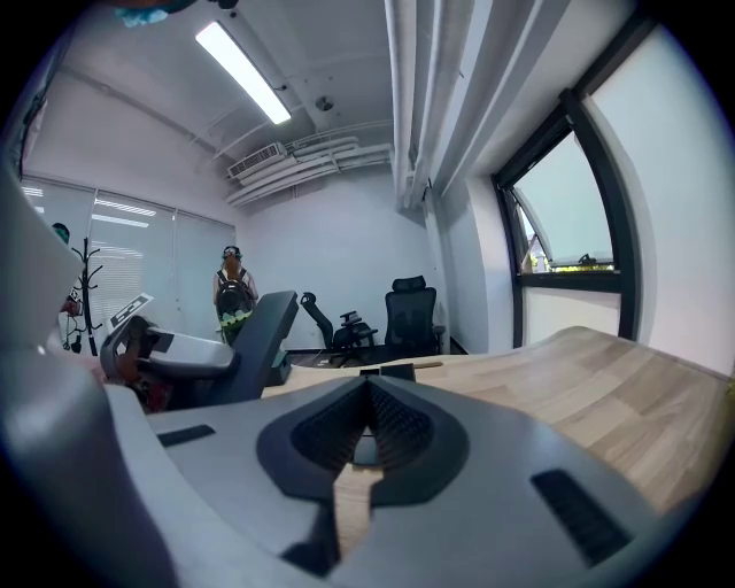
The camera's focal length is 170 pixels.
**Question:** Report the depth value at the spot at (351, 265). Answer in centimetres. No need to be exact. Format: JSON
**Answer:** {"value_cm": 236}

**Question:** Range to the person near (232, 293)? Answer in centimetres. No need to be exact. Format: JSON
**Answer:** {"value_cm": 122}

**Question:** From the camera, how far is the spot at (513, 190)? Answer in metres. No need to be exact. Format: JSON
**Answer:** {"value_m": 0.98}

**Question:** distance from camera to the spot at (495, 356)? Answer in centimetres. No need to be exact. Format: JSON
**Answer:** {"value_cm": 44}

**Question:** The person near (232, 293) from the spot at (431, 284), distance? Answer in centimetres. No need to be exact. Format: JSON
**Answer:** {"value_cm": 220}

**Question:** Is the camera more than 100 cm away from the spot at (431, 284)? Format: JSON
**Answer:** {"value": true}

